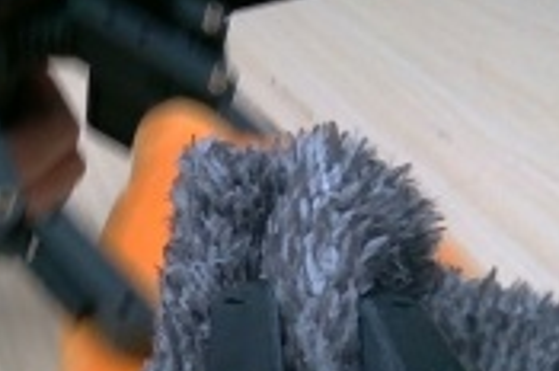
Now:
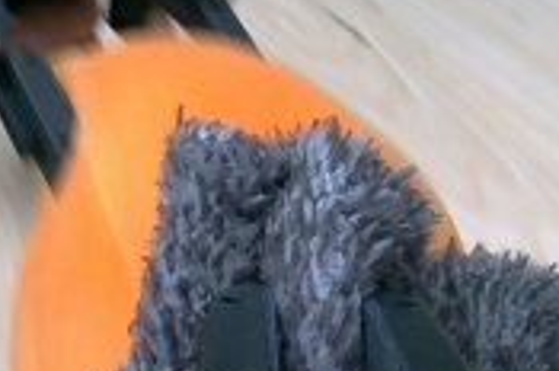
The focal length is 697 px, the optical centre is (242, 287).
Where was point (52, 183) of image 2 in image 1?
moved
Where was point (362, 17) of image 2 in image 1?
[298, 126]
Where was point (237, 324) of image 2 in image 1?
on the gripper
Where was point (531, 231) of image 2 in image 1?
out of view
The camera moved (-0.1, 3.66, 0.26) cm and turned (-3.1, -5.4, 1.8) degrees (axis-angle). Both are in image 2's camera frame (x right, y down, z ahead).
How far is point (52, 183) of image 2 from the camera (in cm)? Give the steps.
In image 1: it moved, so can't triangulate
Depth: about 16.4 cm
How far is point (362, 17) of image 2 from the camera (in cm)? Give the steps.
In image 1: (298, 126)
Lens distortion: small
With the camera's turn undone = (298, 126) rotated by (3.1, 5.4, -1.8) degrees = (360, 81)
Disparity in y = 81 - 17 = 64 px
Pixels from centre = 81 - 287 = -206 px
Depth = (focal length * move down - pixels from centre * move ahead) / disparity = (697 * 3.66 - (-206) * 0.26) / 64 = (2551.02 - (-53.56)) / 64 = 2604.58 / 64 = 40.7 cm
